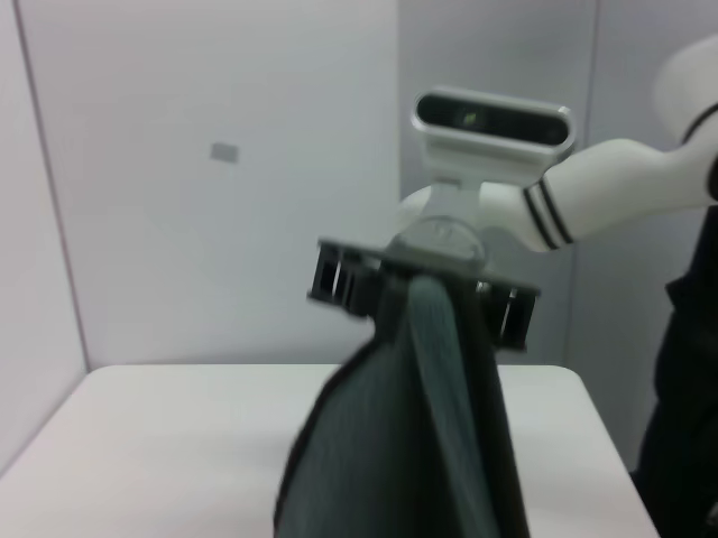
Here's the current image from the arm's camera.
- pixel x=46, y=94 observed depth: 73 centimetres
- farther object (pixel x=277, y=167 | pixel x=540, y=50): pixel x=540, y=50
- pixel x=29, y=79 distance from lens: 72 centimetres
- camera-to-pixel x=158, y=120 distance: 76 centimetres
- nearer to lens (pixel x=268, y=345 / pixel x=110, y=104): pixel x=110, y=104
- Distance (pixel x=158, y=120, pixel x=277, y=167): 14 centimetres
- d(pixel x=540, y=50, pixel x=110, y=104): 88 centimetres
